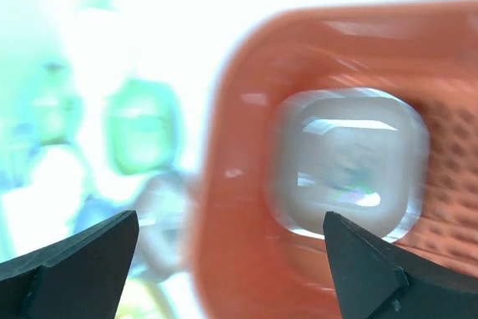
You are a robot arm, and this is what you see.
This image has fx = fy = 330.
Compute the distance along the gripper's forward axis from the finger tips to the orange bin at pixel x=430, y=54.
6.5in or so.

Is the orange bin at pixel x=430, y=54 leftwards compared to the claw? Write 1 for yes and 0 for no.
0

